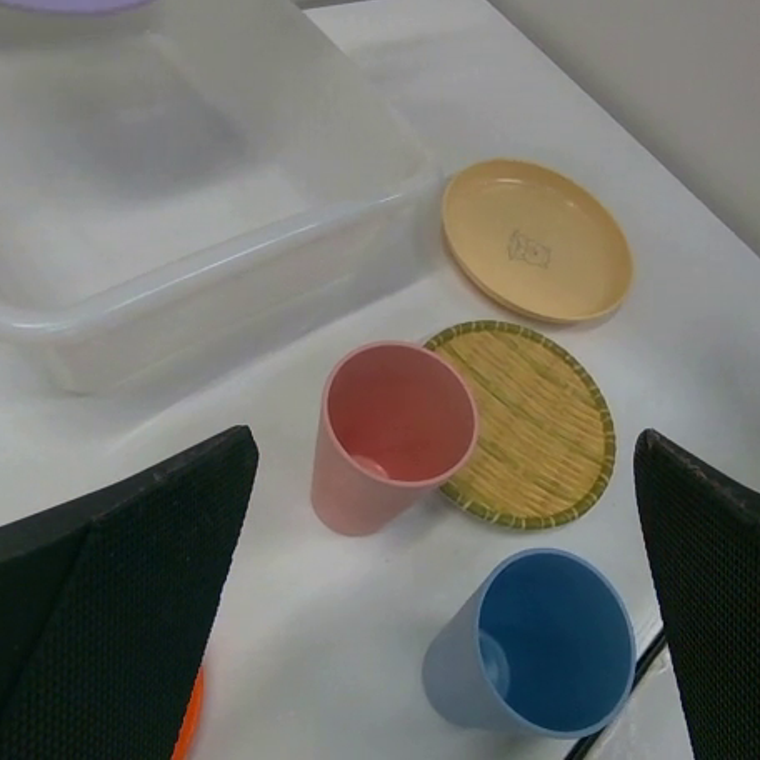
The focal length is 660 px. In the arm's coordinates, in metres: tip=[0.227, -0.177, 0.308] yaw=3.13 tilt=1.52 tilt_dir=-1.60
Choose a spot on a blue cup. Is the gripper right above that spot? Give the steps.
Blue cup: at (535, 659)
Where the gripper would land: (282, 678)
Error right in the picture ≈ 0.143 m
Error up in the picture ≈ 0.015 m
Picture right, in the arm's axes = (cos(yaw), sin(yaw)) = (cos(3.13), sin(3.13)) = (-1.000, 0.012)
Picture up, in the arm's axes = (-sin(yaw), cos(yaw)) = (-0.012, -1.000)
Move = error right · picture right + error up · picture up = 0.143 · (-1.000, 0.012) + 0.015 · (-0.012, -1.000) = (-0.143, -0.013) m
Goal = tip + move = (0.227, -0.177) + (-0.143, -0.013) = (0.084, -0.190) m
Distance to move = √((-0.143)² + (-0.013)²) = 0.144 m
Lined up (within 0.02 m)? 0.144 ≥ 0.02, so no
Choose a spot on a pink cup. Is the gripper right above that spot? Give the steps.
Pink cup: at (397, 422)
Where the gripper would land: (282, 678)
Error right in the picture ≈ 0.040 m
Error up in the picture ≈ 0.141 m
Picture right, in the arm's axes = (cos(yaw), sin(yaw)) = (cos(3.13), sin(3.13)) = (-1.000, 0.012)
Picture up, in the arm's axes = (-sin(yaw), cos(yaw)) = (-0.012, -1.000)
Move = error right · picture right + error up · picture up = 0.040 · (-1.000, 0.012) + 0.141 · (-0.012, -1.000) = (-0.042, -0.141) m
Goal = tip + move = (0.227, -0.177) + (-0.042, -0.141) = (0.185, -0.318) m
Distance to move = √((-0.042)² + (-0.141)²) = 0.147 m
Lined up (within 0.02 m)? 0.147 ≥ 0.02, so no
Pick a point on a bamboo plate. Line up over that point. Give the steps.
Bamboo plate: at (539, 469)
Where the gripper would land: (282, 678)
Error right in the picture ≈ 0.165 m
Error up in the picture ≈ 0.158 m
Picture right, in the arm's axes = (cos(yaw), sin(yaw)) = (cos(3.13), sin(3.13)) = (-1.000, 0.012)
Picture up, in the arm's axes = (-sin(yaw), cos(yaw)) = (-0.012, -1.000)
Move = error right · picture right + error up · picture up = 0.165 · (-1.000, 0.012) + 0.158 · (-0.012, -1.000) = (-0.167, -0.156) m
Goal = tip + move = (0.227, -0.177) + (-0.167, -0.156) = (0.060, -0.333) m
Distance to move = √((-0.167)² + (-0.156)²) = 0.229 m
Lined up before moving (within 0.02 m)? 0.229 ≥ 0.02, so no
